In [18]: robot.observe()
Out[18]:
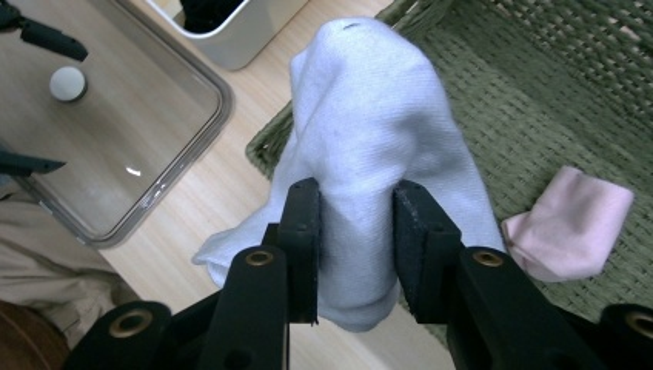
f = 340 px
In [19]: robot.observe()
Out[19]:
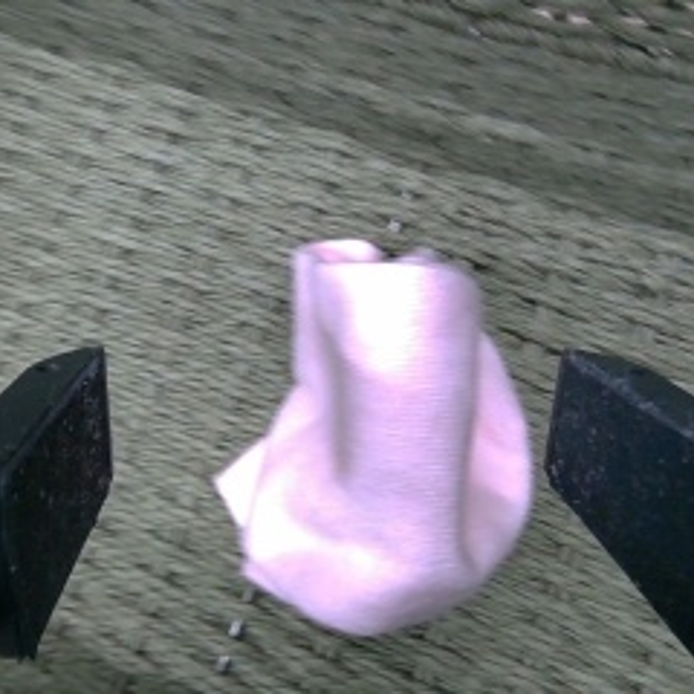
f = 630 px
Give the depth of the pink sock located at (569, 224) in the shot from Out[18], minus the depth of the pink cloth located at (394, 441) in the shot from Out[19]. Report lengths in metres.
0.134 meters
